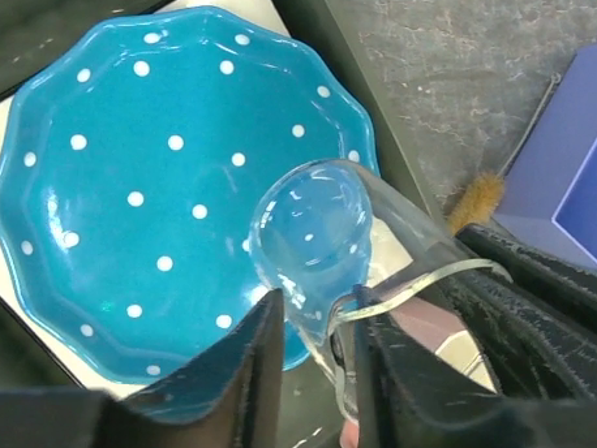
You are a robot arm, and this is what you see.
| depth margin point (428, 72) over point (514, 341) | 10.2 inches. |
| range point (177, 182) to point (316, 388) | 7.4 inches. |
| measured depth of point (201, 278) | 11.0 inches. |
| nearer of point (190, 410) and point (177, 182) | Point (190, 410). |
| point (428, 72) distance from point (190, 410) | 14.0 inches. |
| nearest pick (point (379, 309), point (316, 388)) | Point (379, 309). |
